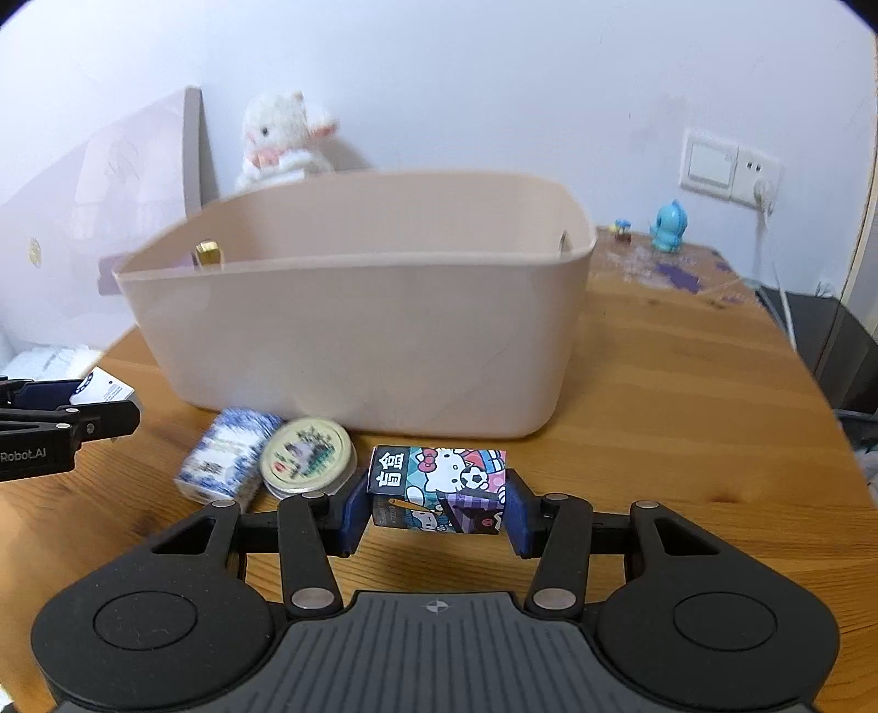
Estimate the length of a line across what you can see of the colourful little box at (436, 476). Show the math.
Physical size ≈ 2.8 cm
Endpoints: (434, 530), (438, 447)
Size in pixels = √((438 - 434)² + (530 - 447)²) = 83 px
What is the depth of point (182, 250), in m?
0.272
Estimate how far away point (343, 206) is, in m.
0.336
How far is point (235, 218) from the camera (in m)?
0.326
